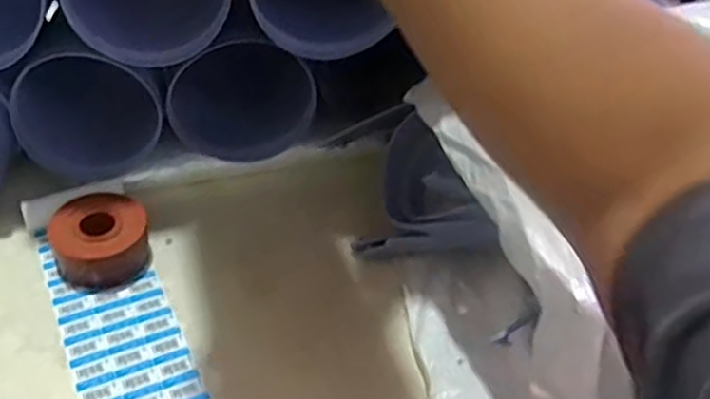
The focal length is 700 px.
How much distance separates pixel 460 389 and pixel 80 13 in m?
0.51

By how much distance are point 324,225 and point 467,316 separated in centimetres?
18.2

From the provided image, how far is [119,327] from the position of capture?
0.66 meters

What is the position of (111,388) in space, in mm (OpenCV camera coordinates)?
(-219, 170, 605)

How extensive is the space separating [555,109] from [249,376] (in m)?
0.42

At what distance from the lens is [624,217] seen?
1.018 feet

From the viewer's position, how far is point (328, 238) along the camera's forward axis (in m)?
0.78

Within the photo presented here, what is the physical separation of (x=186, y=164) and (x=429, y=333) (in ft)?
1.13

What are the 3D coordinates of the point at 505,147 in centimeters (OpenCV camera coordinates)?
(6.7, -2.4, 34.4)

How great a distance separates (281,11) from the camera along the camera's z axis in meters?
0.66

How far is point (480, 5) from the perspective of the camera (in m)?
0.32

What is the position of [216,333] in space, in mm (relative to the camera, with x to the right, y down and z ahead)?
(-136, 130, 667)

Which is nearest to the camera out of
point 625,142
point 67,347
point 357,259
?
point 625,142

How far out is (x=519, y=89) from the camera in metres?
0.33

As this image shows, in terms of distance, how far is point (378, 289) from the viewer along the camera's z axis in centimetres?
72.4

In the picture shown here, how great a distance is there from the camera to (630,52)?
0.31m

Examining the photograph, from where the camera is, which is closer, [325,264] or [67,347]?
[67,347]

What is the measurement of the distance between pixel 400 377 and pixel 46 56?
1.565 ft

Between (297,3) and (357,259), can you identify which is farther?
(357,259)

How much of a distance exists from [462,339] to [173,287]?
0.29m

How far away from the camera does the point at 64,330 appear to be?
644mm

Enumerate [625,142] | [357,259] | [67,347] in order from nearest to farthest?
1. [625,142]
2. [67,347]
3. [357,259]

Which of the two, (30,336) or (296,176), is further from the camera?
(296,176)
